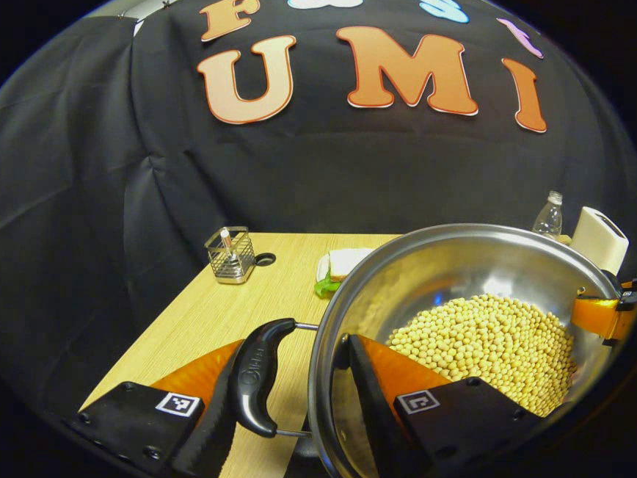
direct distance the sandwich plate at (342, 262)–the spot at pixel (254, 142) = 16.6 inches
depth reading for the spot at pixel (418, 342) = 6.5 inches
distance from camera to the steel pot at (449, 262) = 7.5 inches
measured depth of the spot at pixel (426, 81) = 15.5 inches
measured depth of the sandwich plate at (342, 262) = 17.7 inches
